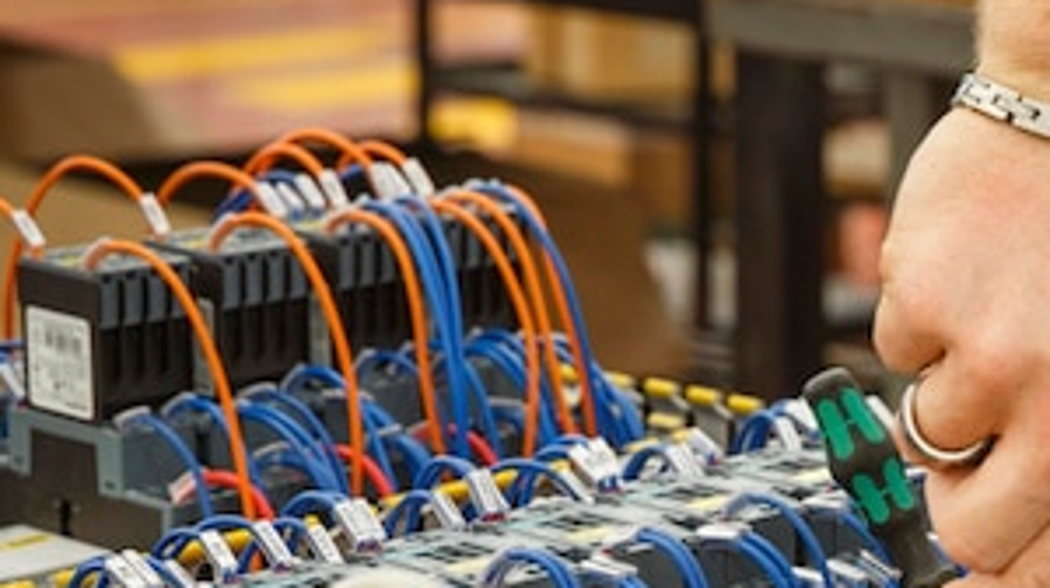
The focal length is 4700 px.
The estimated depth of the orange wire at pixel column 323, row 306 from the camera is 1.29 m.
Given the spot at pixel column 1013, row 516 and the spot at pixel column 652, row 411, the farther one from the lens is the spot at pixel column 652, row 411.
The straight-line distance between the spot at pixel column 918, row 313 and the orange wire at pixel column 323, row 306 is 0.34 m.
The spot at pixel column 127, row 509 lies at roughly 1.26 m from the camera.
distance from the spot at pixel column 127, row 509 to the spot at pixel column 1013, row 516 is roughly 0.34 m
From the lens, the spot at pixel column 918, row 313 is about 1.00 m away.
